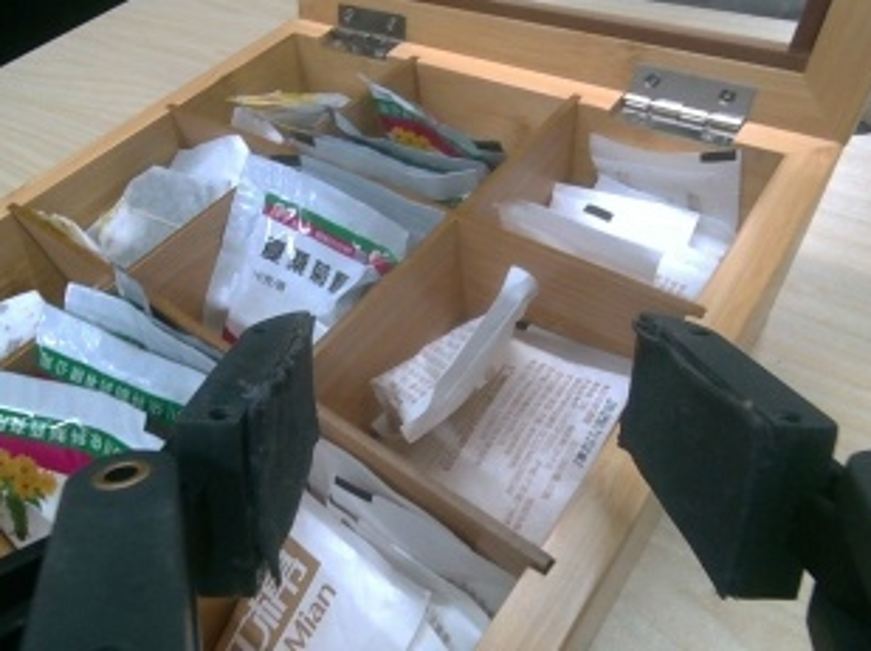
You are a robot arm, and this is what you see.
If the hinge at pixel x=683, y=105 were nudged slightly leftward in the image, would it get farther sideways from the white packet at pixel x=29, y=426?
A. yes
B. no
B
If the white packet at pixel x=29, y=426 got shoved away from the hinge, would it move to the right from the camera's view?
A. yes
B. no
B
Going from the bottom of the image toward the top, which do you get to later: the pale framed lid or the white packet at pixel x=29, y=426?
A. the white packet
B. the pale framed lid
B
